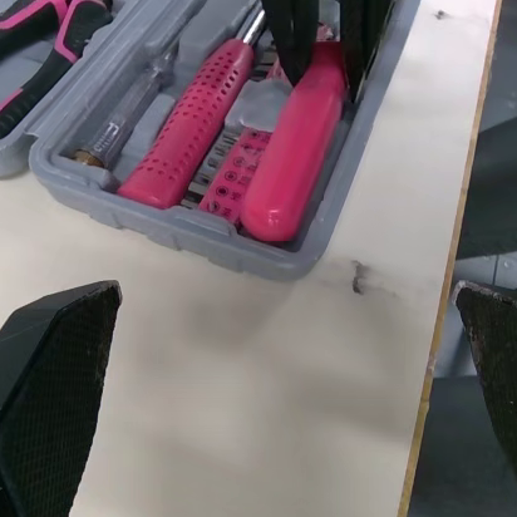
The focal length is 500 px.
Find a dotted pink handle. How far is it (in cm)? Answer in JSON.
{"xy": [158, 182], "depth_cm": 19.2}
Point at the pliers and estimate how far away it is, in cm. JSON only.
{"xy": [74, 6], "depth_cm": 24.3}
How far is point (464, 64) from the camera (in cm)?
26.2
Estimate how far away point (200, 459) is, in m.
0.157
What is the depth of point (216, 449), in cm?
15.9
